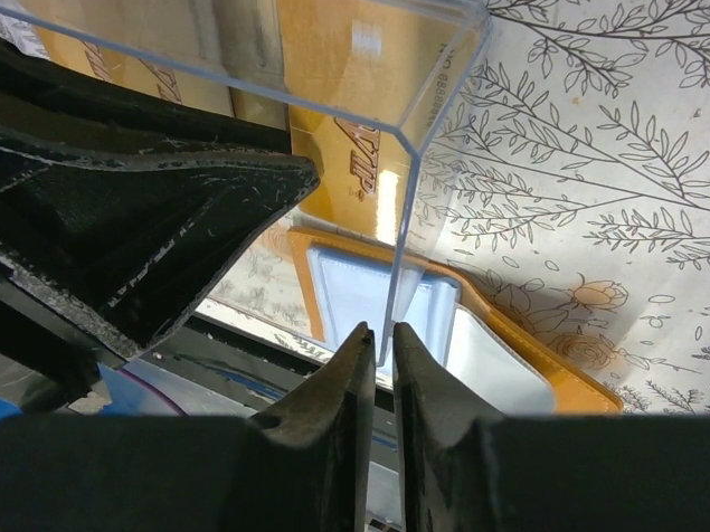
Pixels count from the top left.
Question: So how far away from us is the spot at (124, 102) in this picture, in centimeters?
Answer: 13.3 cm

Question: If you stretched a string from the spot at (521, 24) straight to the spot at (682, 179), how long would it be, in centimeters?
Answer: 6.4 cm

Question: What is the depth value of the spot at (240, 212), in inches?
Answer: 6.1 in

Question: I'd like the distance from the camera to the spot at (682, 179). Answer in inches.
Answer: 5.2 in

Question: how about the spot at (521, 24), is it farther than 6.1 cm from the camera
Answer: Yes

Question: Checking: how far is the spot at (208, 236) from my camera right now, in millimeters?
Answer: 152 mm

